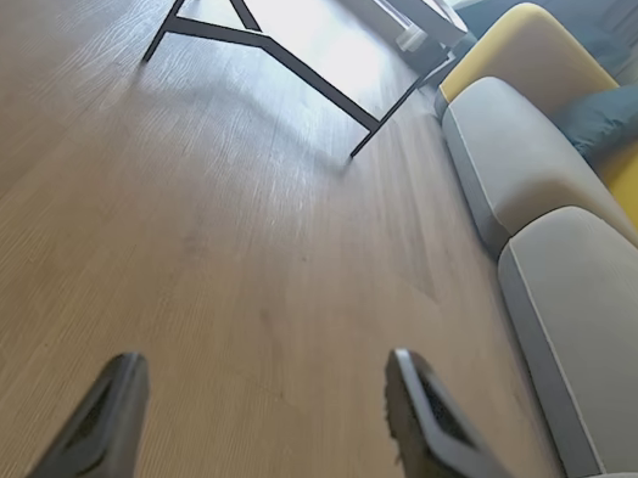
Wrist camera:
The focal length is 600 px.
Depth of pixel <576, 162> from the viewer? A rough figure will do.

219 cm.

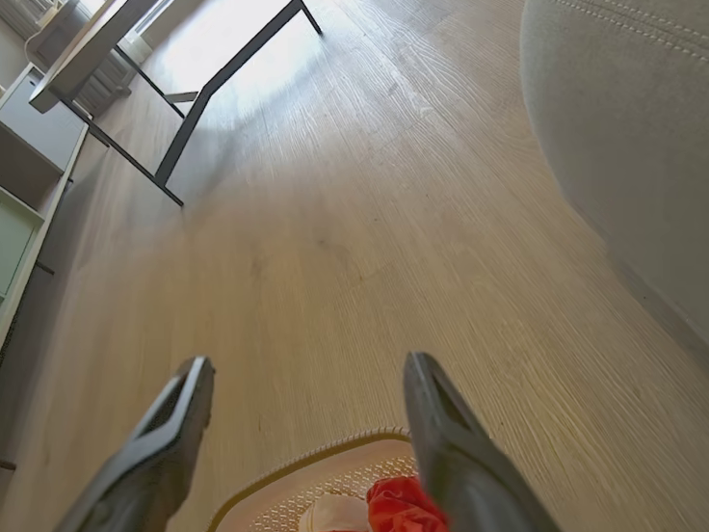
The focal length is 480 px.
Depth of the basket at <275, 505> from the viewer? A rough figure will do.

46 cm.

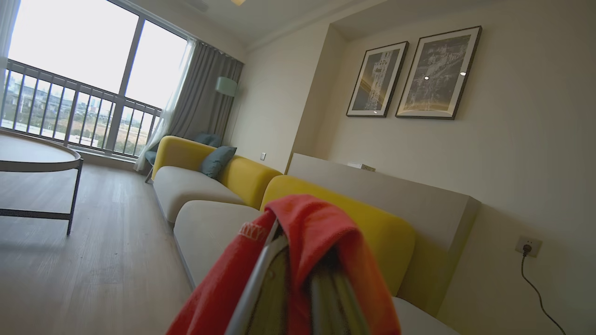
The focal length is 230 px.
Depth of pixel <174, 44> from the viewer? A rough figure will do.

306 cm.

